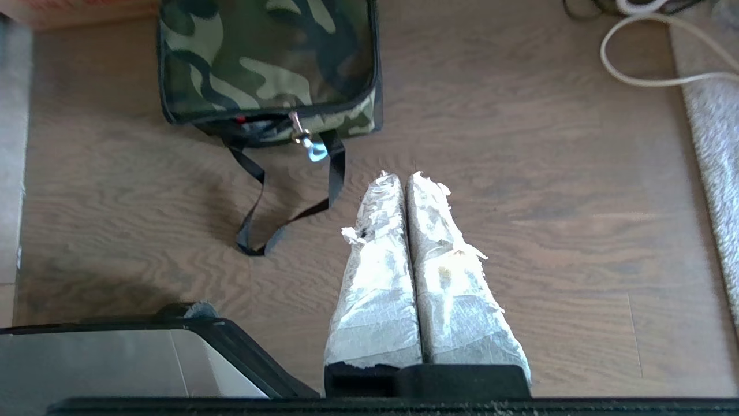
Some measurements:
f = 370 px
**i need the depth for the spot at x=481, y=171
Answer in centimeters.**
~63.2 cm

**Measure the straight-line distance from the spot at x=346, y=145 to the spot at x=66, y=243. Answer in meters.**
~0.545 m

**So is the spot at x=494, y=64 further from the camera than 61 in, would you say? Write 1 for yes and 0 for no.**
0

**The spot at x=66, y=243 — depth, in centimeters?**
~67.9 cm

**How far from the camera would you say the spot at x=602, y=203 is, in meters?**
~0.609 m

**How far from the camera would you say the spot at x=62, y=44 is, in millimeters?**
~736 mm

